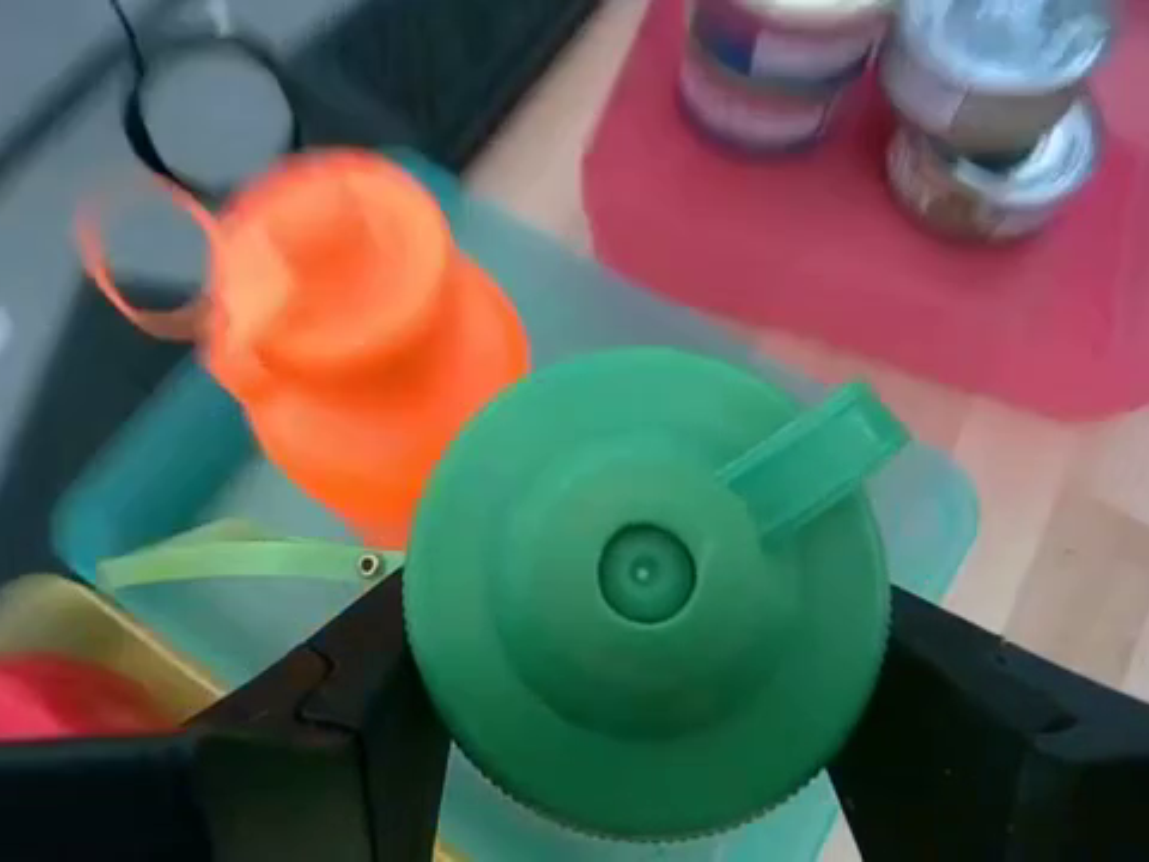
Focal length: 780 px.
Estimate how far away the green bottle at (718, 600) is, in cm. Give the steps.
True span: about 4.5 cm
Edges: (408, 570), (887, 617)
Span in the image = sqrt((887 - 408)^2 + (617 - 570)^2) = 481 px
Depth = focal length * true span / span in the image = 780 * 4.5 / 481 = 7.3 cm
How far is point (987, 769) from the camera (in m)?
0.062
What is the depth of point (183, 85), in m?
0.392
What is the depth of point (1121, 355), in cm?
33.8
